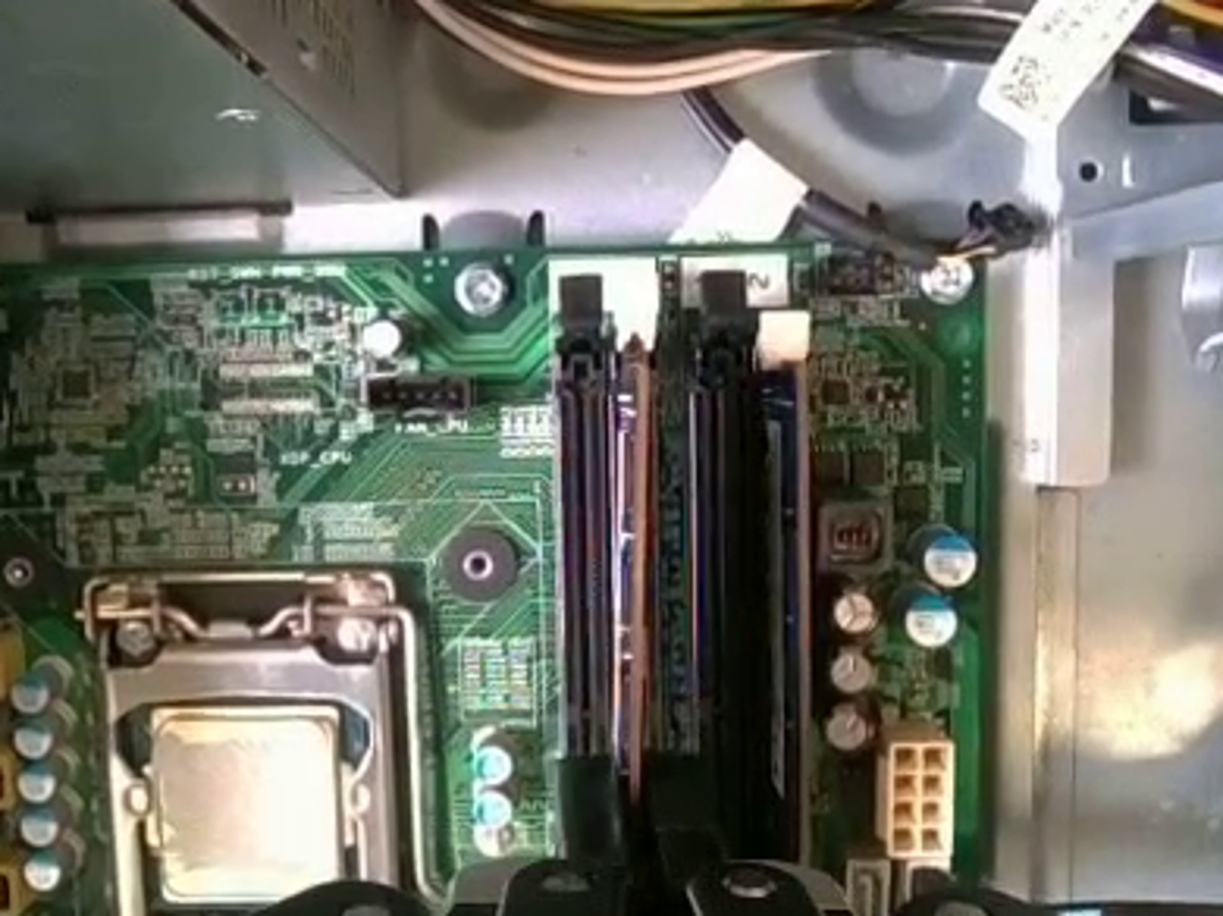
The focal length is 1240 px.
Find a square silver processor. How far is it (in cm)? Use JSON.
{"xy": [239, 832], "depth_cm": 20.0}
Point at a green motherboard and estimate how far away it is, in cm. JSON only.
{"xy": [32, 616], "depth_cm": 20.1}
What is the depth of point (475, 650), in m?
0.200
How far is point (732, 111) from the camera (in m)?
0.199
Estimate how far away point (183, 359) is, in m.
0.197
